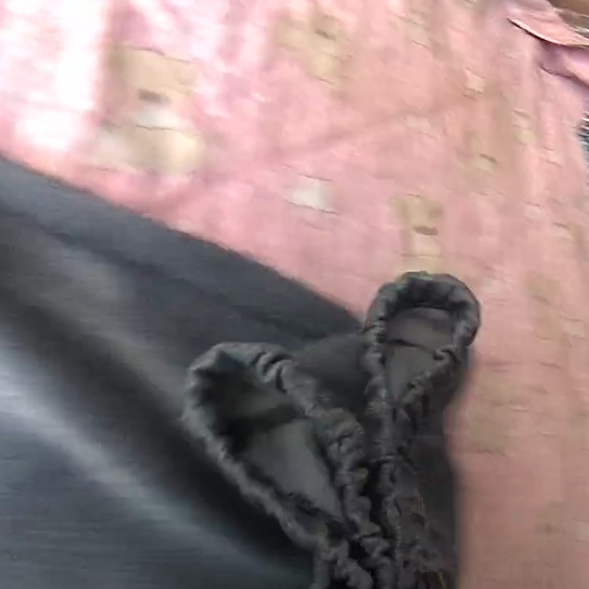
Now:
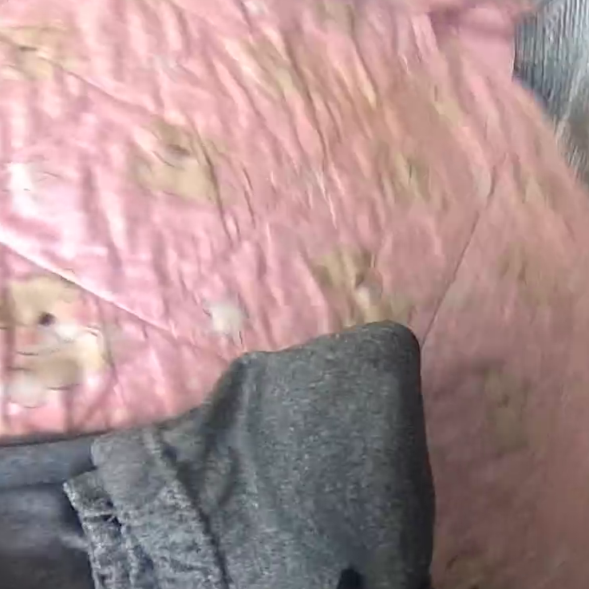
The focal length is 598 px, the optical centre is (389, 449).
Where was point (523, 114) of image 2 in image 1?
[576, 167]
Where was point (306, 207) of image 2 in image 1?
[402, 141]
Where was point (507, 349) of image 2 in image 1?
[515, 358]
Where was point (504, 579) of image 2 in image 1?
[460, 570]
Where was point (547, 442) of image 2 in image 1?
[522, 459]
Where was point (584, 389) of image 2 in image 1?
[558, 427]
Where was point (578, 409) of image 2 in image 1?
[549, 442]
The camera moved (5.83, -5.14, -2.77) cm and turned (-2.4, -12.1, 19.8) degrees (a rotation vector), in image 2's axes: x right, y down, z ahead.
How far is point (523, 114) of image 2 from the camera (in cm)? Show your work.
Match in image 1: (576, 167)
Lens distortion: too large to triangulate
Depth by eye ~ 57.9 cm
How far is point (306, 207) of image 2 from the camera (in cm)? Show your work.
Match in image 1: (402, 141)
Lens distortion: too large to triangulate
Depth by eye ~ 33.4 cm
